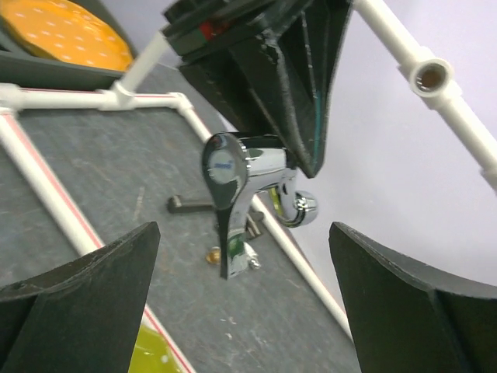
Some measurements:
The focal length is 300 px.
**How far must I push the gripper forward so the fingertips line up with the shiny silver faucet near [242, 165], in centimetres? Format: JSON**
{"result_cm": 0.6}

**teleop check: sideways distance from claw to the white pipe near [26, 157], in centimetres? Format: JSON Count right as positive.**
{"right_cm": -24.1}

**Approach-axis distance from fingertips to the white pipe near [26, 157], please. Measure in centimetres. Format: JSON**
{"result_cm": 16.1}

